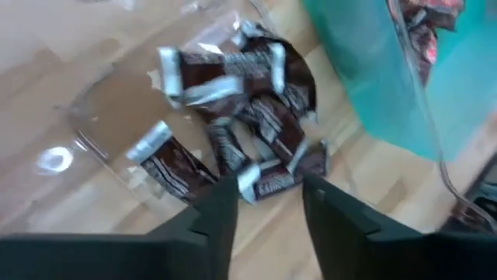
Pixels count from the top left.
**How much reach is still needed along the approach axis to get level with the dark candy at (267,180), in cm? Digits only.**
7.3

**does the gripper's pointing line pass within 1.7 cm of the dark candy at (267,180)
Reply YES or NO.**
NO

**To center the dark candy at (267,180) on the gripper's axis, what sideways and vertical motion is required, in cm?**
right by 0.3 and down by 3.7

